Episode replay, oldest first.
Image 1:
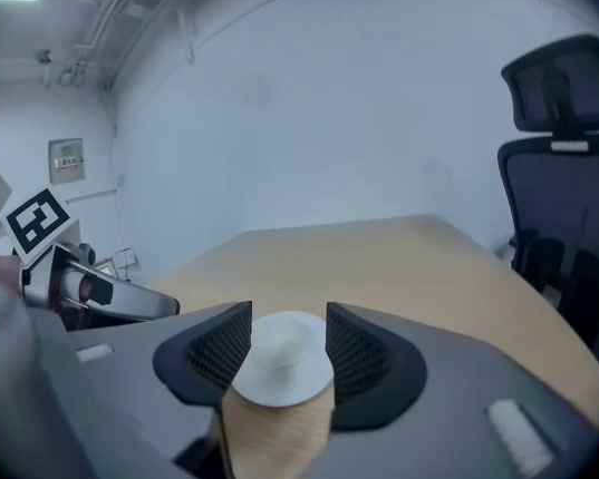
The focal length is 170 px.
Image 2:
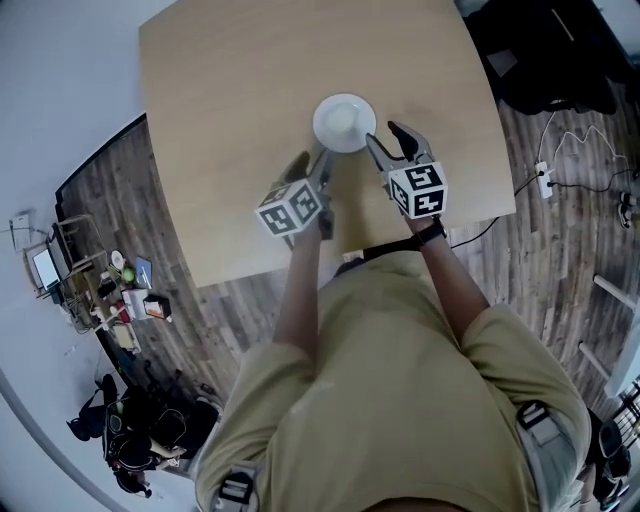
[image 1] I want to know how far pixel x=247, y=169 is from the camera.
I'd say 0.845 m.
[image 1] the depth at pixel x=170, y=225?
Approximately 1.278 m.
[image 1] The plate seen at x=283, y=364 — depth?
Close to 0.206 m.
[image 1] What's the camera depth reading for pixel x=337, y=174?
That's 0.707 m.
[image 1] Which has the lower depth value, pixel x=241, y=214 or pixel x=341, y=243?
Pixel x=341, y=243, by the look of it.
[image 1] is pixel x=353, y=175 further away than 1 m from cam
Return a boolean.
false
